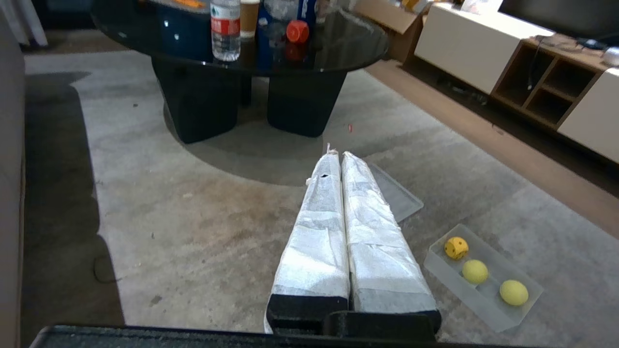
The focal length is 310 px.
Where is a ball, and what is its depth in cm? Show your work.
Location: (474, 268)
Edges: (466, 279), (483, 263)
Apparent size = √((483 − 466)² + (279 − 263)²) = 23 px
Physical size ≈ 6.6 cm
Depth = focal length × physical size ÷ apparent size = 310 × 6.6 ÷ 23 = 89.0 cm
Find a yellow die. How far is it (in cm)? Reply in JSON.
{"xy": [456, 247], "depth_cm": 94.0}
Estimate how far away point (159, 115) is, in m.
1.302
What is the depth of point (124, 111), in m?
1.285
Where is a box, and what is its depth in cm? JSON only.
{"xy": [400, 22], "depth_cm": 219.0}
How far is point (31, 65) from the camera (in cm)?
143.8
